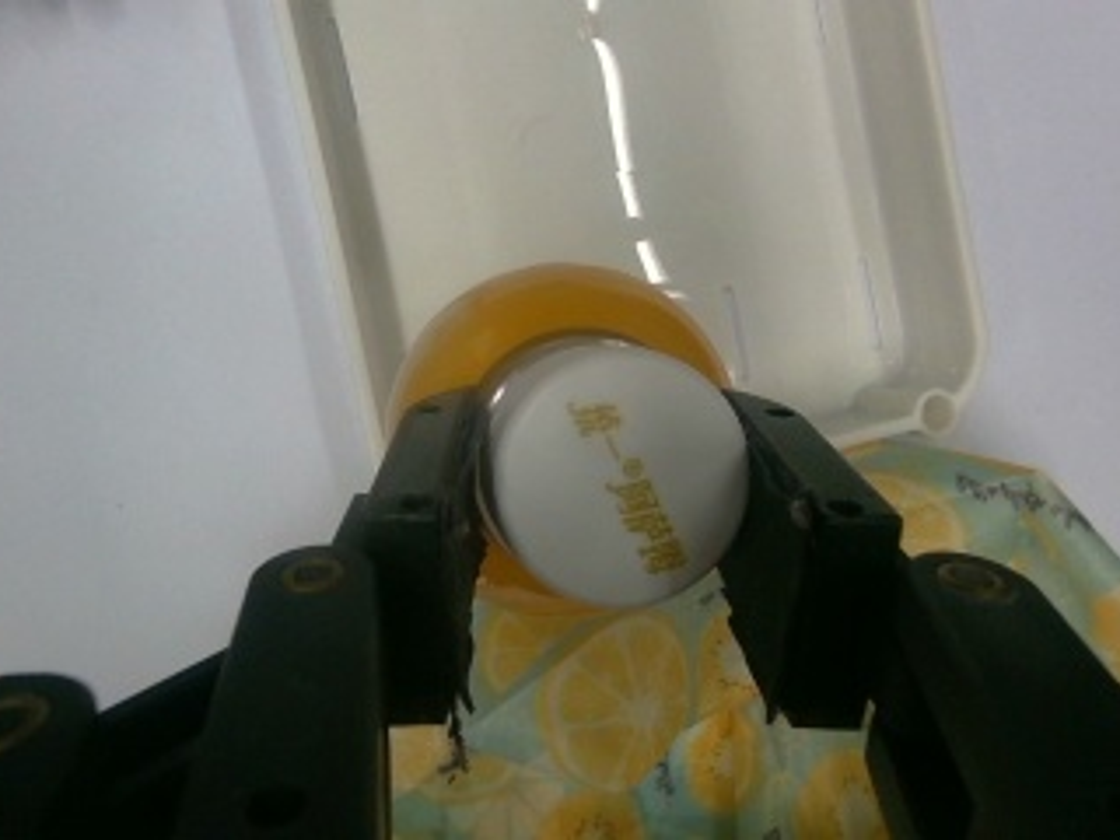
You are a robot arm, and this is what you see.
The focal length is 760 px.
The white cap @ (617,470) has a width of 31 mm.
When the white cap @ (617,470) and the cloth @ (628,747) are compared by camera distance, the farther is the cloth.
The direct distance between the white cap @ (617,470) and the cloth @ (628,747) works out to 123 mm.
